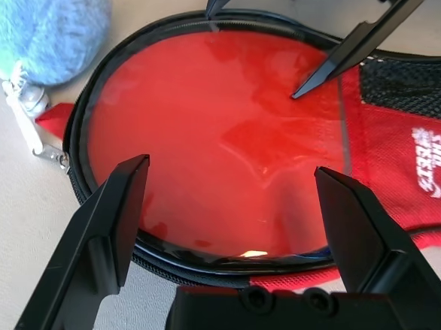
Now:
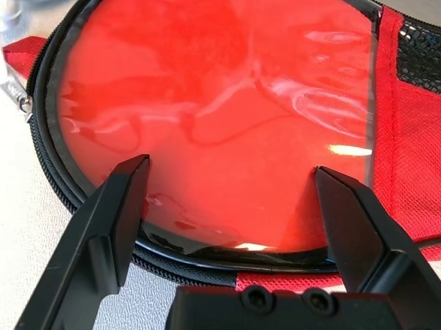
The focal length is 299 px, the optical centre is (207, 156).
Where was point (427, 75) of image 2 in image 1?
[386, 95]
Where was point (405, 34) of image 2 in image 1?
[364, 64]
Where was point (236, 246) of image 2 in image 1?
[241, 253]
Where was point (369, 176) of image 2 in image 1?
hidden
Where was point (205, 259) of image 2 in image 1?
[216, 266]
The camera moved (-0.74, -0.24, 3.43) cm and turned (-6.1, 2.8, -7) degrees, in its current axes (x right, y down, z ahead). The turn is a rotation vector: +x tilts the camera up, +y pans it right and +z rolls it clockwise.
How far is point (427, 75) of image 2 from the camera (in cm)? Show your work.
In image 1: (386, 95)
Lens distortion: small
Corrected for the turn = (386, 95) rotated by (6.1, -2.8, 7) degrees = (379, 85)
Parallax in x = 379 - 427 = -48 px
Pixels from centre = 379 - 207 = 172 px
Depth = (focal length × move right - pixels from centre × move ahead) / parallax = (299 × (-0.74) - 172 × 3.43) / (-48) = (-221.26 - 589.96) / (-48) = -811.22 / (-48) = 16.9 cm
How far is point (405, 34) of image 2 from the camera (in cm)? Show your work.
In image 1: (364, 64)
Lens distortion: small
Corrected for the turn = (364, 64) rotated by (6.1, -2.8, 7) degrees = (363, 50)
Parallax in x = 363 - 405 = -42 px
Pixels from centre = 363 - 207 = 156 px
Depth = (focal length × move right - pixels from centre × move ahead) / parallax = (299 × (-0.74) - 156 × 3.43) / (-42) = (-221.26 - 535.08) / (-42) = -756.34 / (-42) = 18.0 cm
